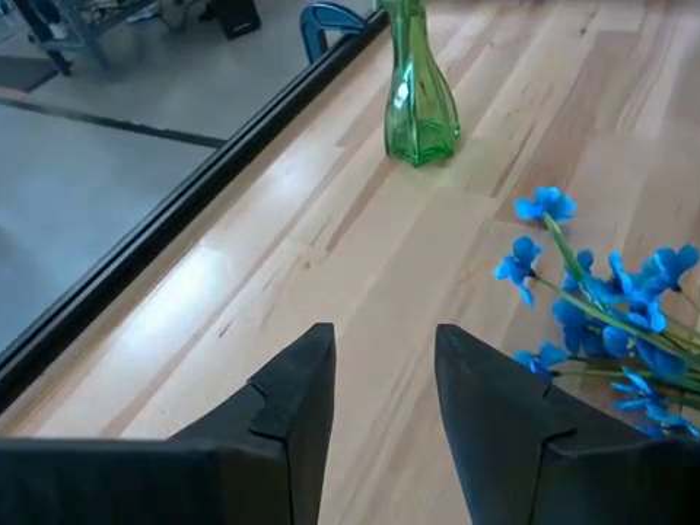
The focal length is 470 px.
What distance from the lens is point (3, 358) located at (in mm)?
333

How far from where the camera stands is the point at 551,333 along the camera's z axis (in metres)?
0.27

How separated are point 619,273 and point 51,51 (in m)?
4.23

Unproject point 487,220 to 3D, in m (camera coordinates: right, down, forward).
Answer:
(0.099, -0.030, 0.341)

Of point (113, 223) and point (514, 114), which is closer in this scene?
point (514, 114)

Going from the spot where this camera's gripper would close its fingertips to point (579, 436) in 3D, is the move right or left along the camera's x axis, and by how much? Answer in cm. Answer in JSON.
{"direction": "right", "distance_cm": 2.0}

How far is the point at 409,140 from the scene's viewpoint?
0.39m

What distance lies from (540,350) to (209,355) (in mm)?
208

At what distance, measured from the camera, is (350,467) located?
0.24 meters

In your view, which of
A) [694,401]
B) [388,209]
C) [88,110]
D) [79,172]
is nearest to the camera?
[694,401]

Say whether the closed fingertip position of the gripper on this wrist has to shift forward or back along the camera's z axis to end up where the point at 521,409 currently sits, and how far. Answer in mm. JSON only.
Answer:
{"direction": "back", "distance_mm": 42}

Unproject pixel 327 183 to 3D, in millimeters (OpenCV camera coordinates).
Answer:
(-20, -69, 413)

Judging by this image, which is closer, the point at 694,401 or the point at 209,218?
the point at 694,401

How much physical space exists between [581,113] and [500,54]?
0.449 ft

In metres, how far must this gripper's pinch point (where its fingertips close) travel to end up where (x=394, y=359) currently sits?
0.18

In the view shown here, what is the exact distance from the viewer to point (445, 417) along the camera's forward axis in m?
0.10

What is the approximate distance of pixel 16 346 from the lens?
338 mm

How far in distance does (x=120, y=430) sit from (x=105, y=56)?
3938 mm

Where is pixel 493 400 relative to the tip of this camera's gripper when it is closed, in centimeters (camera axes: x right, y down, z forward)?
(1.3, 0.2, -3.5)

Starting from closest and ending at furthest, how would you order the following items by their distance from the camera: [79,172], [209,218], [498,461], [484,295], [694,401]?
[498,461] → [694,401] → [484,295] → [209,218] → [79,172]

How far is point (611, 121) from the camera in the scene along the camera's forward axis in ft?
1.25

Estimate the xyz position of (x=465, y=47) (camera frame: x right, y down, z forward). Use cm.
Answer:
(12.8, -23.7, 52.1)

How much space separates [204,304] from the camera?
0.35 meters

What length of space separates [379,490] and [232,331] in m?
0.15

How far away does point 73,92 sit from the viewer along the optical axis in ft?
10.50

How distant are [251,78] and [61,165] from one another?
114.3cm

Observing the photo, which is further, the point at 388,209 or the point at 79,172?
the point at 79,172
